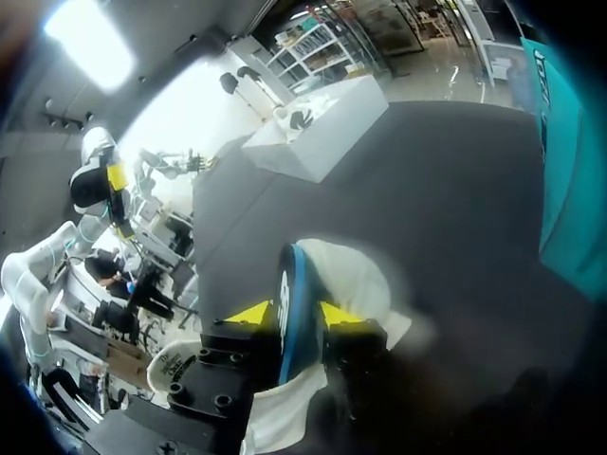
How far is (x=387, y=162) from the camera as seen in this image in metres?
0.292

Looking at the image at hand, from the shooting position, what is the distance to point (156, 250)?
181.3 centimetres

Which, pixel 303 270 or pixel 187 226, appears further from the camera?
pixel 187 226

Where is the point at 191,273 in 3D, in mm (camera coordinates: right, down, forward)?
(-1012, 418, 1695)

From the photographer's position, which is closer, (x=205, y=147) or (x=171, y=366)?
(x=171, y=366)

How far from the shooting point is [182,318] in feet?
6.539

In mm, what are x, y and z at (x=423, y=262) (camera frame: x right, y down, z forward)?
(131, 34, 176)

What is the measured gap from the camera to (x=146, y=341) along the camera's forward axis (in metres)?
2.355

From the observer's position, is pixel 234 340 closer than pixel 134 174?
Yes

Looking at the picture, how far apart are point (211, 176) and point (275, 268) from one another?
128.3 cm

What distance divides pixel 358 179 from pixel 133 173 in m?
1.553

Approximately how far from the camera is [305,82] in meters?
3.049

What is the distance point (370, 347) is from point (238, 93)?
194.48 inches

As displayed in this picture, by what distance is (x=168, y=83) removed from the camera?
9.044 feet

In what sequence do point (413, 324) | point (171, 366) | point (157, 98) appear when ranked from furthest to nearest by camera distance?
point (157, 98) > point (413, 324) > point (171, 366)

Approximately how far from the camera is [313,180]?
0.388m

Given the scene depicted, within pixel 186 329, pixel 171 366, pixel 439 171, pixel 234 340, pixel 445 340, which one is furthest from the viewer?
pixel 186 329

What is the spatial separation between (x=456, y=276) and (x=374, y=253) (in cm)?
10.3

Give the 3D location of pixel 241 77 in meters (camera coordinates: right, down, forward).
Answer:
(-1.280, -3.507, 3.493)

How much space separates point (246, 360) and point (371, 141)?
402 millimetres

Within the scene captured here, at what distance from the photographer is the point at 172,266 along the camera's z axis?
1.938 metres

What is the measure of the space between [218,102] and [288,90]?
5.803ft

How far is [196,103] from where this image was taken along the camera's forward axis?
3286 millimetres
